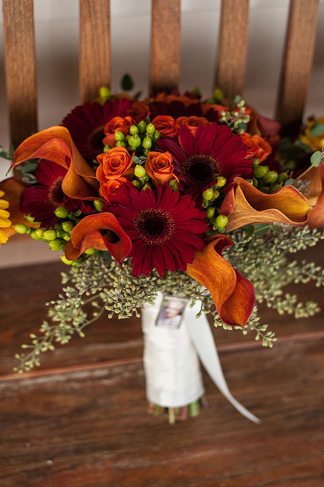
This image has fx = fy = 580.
width across the red gerbera daisy located at x=158, y=228: 9 cm
the ribbon tail depth value: 67 cm
camera-nearest of the metal photo frame charm and the orange calla lily located at x=223, y=282: the orange calla lily
